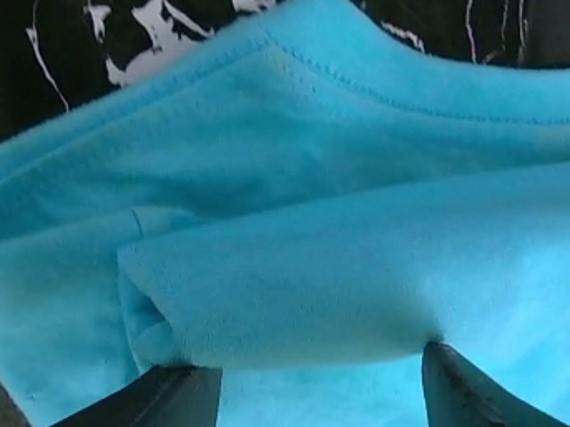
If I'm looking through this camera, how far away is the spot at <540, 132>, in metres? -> about 0.179 metres
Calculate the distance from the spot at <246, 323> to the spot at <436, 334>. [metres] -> about 0.045 metres
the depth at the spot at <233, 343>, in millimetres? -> about 132 millimetres
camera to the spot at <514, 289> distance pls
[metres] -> about 0.149 metres
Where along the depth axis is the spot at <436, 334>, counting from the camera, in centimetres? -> about 14.6 centimetres
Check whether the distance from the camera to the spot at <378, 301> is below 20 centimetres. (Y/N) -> Y
